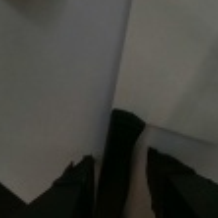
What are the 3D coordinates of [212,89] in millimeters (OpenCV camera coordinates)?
(49, -7, 146)

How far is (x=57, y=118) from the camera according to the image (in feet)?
0.514

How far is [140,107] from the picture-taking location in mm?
151

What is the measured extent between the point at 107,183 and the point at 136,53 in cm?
5.0

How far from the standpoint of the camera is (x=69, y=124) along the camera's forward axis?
6.17 inches

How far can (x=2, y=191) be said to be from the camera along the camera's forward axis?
16.8cm

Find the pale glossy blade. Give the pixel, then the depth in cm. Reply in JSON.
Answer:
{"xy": [197, 38], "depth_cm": 14.2}

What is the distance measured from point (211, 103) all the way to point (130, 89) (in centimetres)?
3.9

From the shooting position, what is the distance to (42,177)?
0.164 metres

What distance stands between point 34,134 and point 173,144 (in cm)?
7.1

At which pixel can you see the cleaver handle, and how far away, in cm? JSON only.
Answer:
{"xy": [114, 175], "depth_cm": 15.2}

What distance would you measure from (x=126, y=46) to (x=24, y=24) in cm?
4.9

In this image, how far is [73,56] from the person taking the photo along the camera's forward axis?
0.149 meters

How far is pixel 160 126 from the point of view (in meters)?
0.152

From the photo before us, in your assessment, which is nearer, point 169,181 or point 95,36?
point 169,181

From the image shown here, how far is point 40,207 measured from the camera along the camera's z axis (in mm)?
96

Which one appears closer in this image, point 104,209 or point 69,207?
point 69,207

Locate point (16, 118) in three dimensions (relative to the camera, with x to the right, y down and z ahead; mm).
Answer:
(-48, 4, 159)
